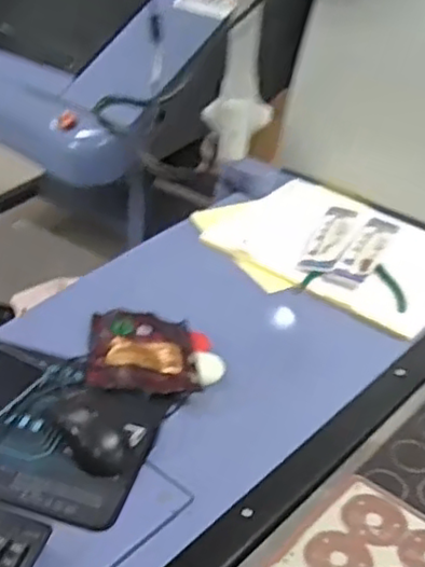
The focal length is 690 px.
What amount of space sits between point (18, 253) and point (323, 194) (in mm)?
944

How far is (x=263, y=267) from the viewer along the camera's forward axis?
0.925 m

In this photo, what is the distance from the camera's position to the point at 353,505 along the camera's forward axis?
631mm

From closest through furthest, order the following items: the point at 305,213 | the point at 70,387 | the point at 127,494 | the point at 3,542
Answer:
the point at 3,542 → the point at 127,494 → the point at 70,387 → the point at 305,213

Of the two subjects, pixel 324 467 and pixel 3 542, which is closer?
pixel 3 542

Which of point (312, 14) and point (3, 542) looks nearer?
point (3, 542)

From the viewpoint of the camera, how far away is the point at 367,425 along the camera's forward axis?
28.31 inches

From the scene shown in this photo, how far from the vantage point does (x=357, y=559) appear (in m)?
0.580

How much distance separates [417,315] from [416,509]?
294mm

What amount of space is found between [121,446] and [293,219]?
0.489m

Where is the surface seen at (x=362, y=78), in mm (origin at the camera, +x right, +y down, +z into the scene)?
(203, -274, 1097)

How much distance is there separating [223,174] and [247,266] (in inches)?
10.12

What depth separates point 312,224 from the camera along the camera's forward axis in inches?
39.84

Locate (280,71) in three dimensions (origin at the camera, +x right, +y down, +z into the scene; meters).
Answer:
(0.093, -0.296, 1.128)

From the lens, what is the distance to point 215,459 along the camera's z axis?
65.9 centimetres

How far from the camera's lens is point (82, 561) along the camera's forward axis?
21.15 inches

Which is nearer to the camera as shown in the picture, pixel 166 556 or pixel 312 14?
pixel 166 556

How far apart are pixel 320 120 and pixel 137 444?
0.643 meters

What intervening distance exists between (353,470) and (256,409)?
12.0cm

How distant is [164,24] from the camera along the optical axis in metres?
1.839

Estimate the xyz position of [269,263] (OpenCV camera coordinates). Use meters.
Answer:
(0.070, -0.019, 0.935)

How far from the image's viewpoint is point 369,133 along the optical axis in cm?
110.4

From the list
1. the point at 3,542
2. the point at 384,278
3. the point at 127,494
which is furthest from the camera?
the point at 384,278
